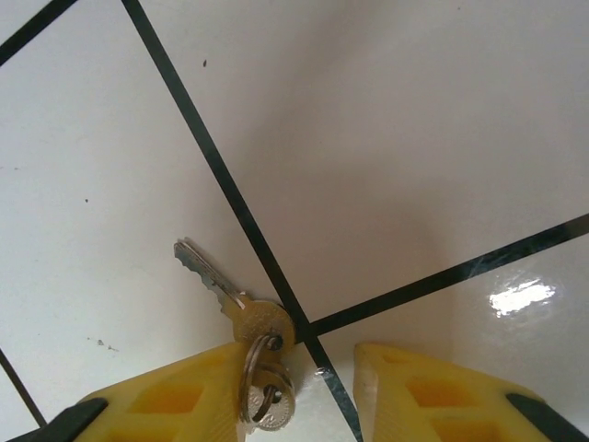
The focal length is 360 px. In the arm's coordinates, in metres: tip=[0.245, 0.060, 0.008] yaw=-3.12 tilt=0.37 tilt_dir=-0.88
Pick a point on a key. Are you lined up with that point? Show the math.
Key: pixel (226, 290)
Spot straight below the gripper: (302, 359)
Gap right in the picture ≈ -0.020 m
Gap up in the picture ≈ 0.017 m
Picture right, in the arm's axes = (cos(yaw), sin(yaw)) = (cos(-3.12), sin(-3.12)) = (-1.000, -0.022)
Picture up, in the arm's axes = (-sin(yaw), cos(yaw)) = (0.022, -1.000)
Move = gap right × picture right + gap up × picture up = -0.020 × (-1.000, -0.022) + 0.017 × (0.022, -1.000) = (0.020, -0.017) m
New position = tip + move = (0.245, 0.060) + (0.020, -0.017) = (0.265, 0.043) m
Distance to move = √(0.020² + (-0.017)²) = 0.026 m
Lined up (within 0.02 m)? 0.026 ≥ 0.02, so no
